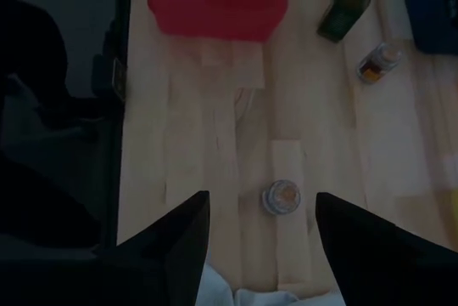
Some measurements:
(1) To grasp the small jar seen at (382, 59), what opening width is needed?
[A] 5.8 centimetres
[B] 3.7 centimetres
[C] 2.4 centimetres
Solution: B
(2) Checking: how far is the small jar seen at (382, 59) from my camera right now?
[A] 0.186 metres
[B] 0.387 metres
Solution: B
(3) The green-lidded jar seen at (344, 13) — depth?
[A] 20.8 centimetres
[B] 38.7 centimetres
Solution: B
